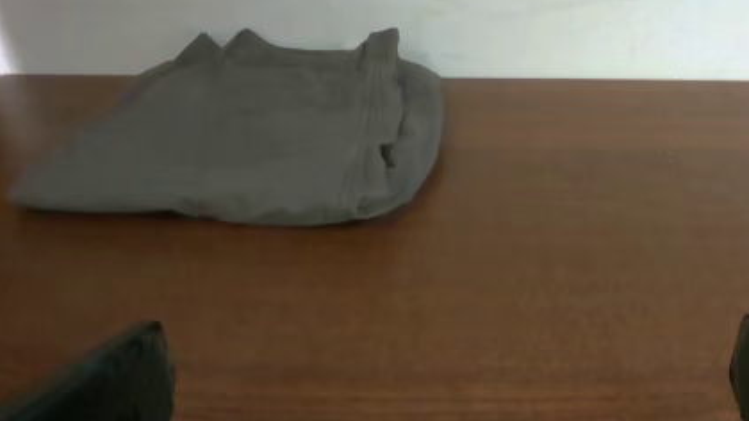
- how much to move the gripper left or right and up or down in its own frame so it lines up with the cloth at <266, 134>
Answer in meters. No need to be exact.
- 0.15 m to the left, 0.13 m down
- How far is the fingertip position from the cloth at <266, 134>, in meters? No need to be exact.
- 0.41 m
